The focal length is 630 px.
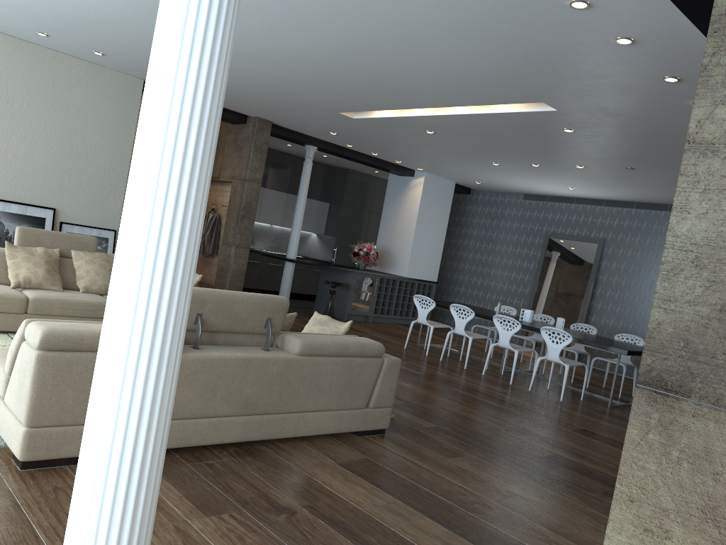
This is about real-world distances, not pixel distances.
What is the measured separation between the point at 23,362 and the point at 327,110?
224 inches

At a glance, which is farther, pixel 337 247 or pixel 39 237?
pixel 337 247

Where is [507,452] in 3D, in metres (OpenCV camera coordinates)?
(1.13, 1.40, 4.88)

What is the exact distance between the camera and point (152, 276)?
4.26ft

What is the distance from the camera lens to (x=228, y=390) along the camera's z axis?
3.73 metres

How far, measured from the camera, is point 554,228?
1201cm

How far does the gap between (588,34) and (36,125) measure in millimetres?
6330

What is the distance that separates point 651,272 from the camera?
34.8 ft

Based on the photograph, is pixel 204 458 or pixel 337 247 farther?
pixel 337 247

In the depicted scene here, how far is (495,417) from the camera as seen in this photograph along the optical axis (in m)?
5.97

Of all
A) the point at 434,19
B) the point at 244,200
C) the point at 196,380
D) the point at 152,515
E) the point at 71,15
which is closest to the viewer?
the point at 152,515

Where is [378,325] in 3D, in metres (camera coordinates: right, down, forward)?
(0.29, 0.97, 11.56)

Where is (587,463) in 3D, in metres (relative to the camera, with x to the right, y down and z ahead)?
(1.78, 1.51, 4.98)

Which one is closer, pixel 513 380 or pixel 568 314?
pixel 513 380

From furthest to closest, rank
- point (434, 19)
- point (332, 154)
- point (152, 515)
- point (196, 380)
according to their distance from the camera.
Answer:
1. point (332, 154)
2. point (434, 19)
3. point (196, 380)
4. point (152, 515)

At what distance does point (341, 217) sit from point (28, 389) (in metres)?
11.0

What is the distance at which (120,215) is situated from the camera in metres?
8.31

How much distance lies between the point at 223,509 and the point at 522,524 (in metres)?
1.66

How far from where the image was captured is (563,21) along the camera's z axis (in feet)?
13.1

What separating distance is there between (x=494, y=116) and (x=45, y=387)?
5.24 m

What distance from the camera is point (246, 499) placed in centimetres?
317

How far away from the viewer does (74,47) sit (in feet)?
23.6

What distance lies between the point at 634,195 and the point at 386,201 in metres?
4.71
